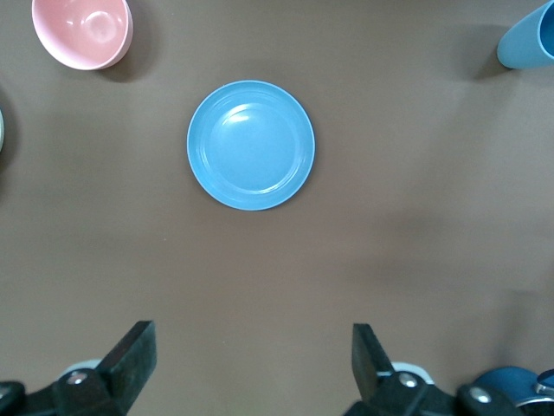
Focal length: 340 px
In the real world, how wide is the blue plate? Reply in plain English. About 202 mm across.
